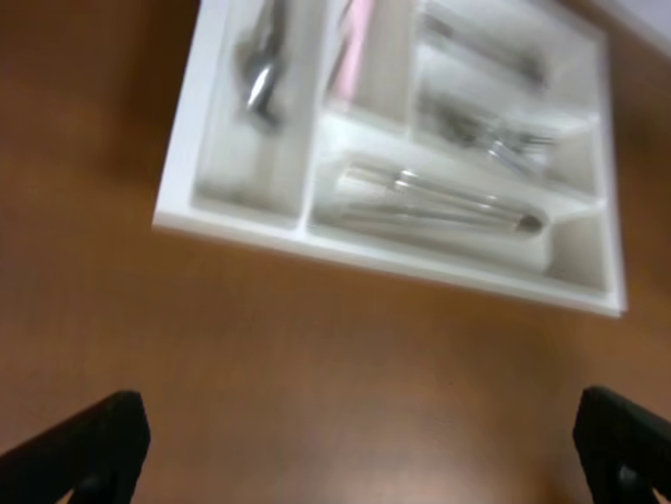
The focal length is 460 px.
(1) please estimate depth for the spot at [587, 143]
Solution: Somewhere near 48.7 centimeters.
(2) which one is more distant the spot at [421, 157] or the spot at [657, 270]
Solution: The farther one is the spot at [657, 270].
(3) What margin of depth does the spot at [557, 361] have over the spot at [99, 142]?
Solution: 13.6 centimeters more distance.
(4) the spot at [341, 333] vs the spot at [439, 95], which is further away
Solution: It would be the spot at [439, 95].
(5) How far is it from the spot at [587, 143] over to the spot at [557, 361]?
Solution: ~24.3 centimeters
